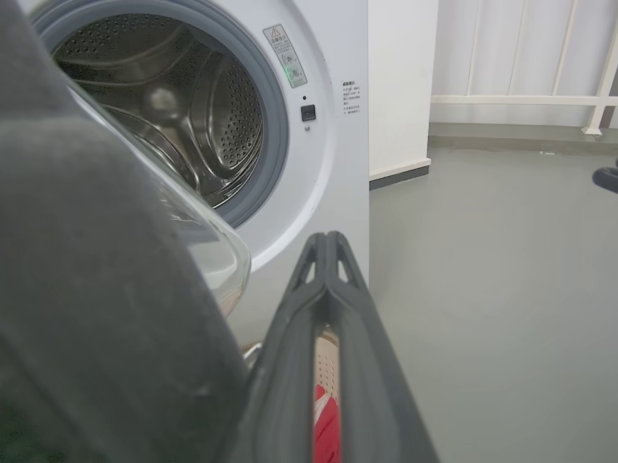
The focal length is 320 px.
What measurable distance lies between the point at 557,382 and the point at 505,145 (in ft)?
4.46

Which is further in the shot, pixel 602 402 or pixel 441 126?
pixel 441 126

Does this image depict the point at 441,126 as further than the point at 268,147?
Yes

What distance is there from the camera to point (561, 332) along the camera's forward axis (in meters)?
0.64

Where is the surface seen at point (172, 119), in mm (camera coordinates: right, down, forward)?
(-321, -266, 756)

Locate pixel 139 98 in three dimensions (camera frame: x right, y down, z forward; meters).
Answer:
(-0.378, -0.297, 0.714)

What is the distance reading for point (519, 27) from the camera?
57.21 inches

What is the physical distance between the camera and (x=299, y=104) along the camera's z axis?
0.47m

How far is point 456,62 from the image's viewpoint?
158.7 centimetres

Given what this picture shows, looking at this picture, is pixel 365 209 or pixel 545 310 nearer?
pixel 365 209

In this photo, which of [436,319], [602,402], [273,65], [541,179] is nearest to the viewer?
[273,65]

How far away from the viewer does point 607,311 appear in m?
0.66

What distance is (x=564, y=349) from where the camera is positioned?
0.61 meters

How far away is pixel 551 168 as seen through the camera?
1299 mm

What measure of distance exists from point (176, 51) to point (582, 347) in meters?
1.07

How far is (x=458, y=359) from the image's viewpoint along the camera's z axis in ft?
2.07

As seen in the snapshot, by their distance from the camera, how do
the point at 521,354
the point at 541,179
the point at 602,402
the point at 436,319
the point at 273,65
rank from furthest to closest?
the point at 541,179, the point at 436,319, the point at 521,354, the point at 602,402, the point at 273,65

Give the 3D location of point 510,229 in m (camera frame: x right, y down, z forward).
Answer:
(0.651, -0.005, 0.973)

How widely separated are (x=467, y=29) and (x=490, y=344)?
159.0 centimetres

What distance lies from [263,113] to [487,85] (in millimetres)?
1687

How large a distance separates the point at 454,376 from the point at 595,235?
71.5 centimetres

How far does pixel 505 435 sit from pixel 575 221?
2.666 feet

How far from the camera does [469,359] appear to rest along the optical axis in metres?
0.63
